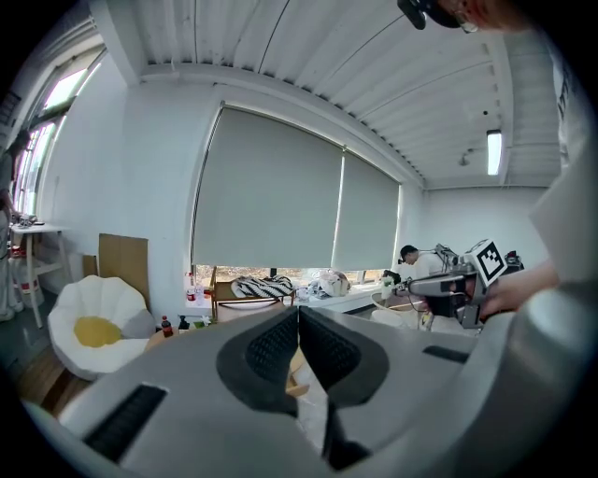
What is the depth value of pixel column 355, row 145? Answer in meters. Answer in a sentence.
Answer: In camera coordinates, pixel column 355, row 145 has a depth of 1.76m.
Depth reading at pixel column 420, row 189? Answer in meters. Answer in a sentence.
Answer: Pixel column 420, row 189 has a depth from the camera of 2.79m.
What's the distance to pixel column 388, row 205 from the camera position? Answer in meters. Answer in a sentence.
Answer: Seen from the camera, pixel column 388, row 205 lies at a depth of 2.43m.
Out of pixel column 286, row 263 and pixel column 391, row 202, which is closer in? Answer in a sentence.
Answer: Looking at pixel column 286, row 263 and pixel column 391, row 202, what sits nearer the lens is pixel column 286, row 263.
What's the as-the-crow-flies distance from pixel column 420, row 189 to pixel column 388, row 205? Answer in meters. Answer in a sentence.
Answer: The actual distance between pixel column 420, row 189 and pixel column 388, row 205 is close to 1.51m.
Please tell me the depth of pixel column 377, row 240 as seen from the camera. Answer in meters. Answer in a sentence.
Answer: Relative to the camera, pixel column 377, row 240 sits at a depth of 2.37m.
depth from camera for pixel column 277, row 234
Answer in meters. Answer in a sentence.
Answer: The range from the camera to pixel column 277, row 234 is 1.58m.
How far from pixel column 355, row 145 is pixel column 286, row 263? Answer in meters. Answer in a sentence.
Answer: Taking depth into account, pixel column 286, row 263 and pixel column 355, row 145 are 1.93m apart.
